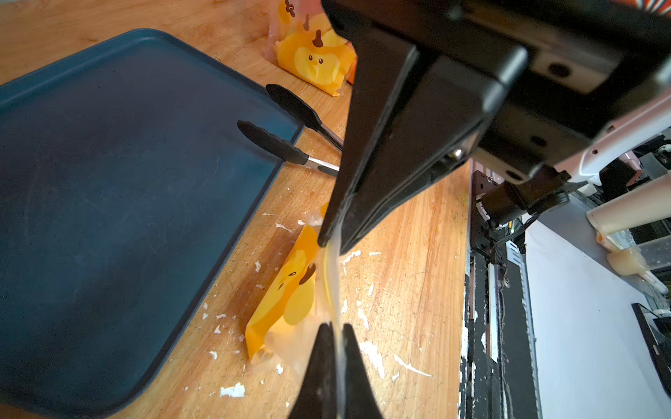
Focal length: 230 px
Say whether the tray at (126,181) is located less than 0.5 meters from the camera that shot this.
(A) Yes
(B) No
A

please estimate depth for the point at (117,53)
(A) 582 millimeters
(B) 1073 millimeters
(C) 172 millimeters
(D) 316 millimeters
D

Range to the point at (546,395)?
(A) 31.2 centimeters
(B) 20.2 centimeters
A

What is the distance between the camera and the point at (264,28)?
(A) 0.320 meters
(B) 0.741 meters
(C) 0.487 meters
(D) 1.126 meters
C

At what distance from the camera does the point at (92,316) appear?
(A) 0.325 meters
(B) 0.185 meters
B

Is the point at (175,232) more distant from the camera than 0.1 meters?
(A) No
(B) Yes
B

